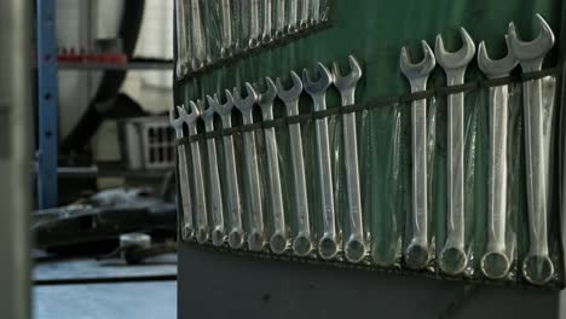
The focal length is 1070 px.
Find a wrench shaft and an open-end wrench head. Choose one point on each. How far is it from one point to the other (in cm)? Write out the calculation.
Wrench shaft: at (497, 168), depth ≈ 115.6 cm
Open-end wrench head: at (531, 45), depth ≈ 111.9 cm
Difference across the image ≈ 13.2 cm
Depth difference = 115.6 - 111.9 = 3.7 cm
Straight-line distance = sqrt(difference across the image^2 + depth difference^2) = sqrt(13.2^2 + 3.7^2) = 13.7 cm
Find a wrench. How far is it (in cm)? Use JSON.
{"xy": [536, 150], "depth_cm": 112.8}
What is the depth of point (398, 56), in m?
1.242
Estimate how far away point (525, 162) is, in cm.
113.9
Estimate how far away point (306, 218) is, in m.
1.345
